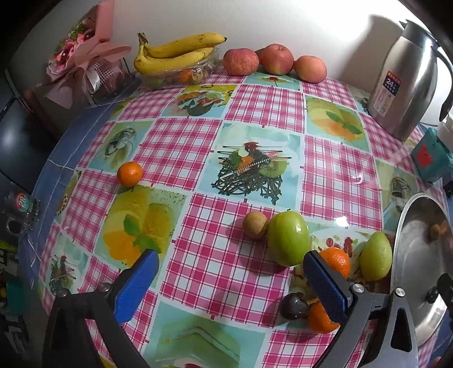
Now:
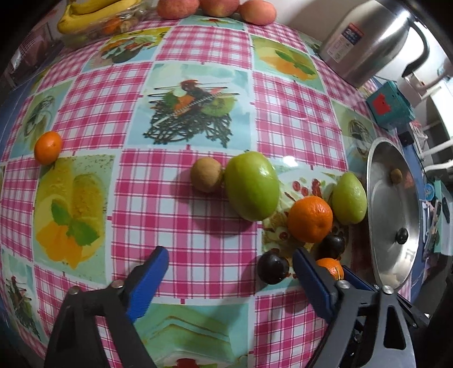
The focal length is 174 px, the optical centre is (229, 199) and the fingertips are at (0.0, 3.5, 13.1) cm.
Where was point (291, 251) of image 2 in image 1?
[313, 297]
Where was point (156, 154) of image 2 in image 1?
[219, 202]
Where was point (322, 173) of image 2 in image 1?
[356, 232]
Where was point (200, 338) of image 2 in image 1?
[214, 351]
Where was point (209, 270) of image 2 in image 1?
[242, 298]
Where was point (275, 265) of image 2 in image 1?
[295, 305]
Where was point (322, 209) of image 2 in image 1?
[342, 261]
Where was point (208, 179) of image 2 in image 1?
[255, 228]
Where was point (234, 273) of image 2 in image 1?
[261, 305]
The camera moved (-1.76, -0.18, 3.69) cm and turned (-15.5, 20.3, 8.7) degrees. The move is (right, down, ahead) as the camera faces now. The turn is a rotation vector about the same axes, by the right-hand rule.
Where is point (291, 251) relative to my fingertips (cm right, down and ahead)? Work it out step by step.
Match in image 1: (313, 297)
Lens distortion: too large to triangulate
Estimated depth ≈ 14.6 cm
Right of the camera ≈ 5.6 cm
Down from the camera ≈ 4.7 cm
From the fingertips = (right, down, depth) − fingertips = (5.6, 4.7, 14.6) − (0.0, 3.5, 13.1) = (5.6, 1.2, 1.5) cm
Between the fingers? no
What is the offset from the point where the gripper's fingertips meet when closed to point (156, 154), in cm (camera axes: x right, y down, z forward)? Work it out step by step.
Match in image 1: (219, 202)
Lens distortion: small
With the camera's turn undone = (219, 202) rotated by (15.5, -20.3, -8.7) degrees = (148, 159)
Disparity in x = 148 − 156 = -8 px, too small to triangulate
Estimated depth ≈ 13.6 cm
Right of the camera ≈ -6.2 cm
Down from the camera ≈ -3.9 cm
From the fingertips = (right, down, depth) − fingertips = (-6.2, -3.9, 13.6) − (0.0, 3.5, 13.1) = (-6.2, -7.4, 0.5) cm
Between the fingers? no
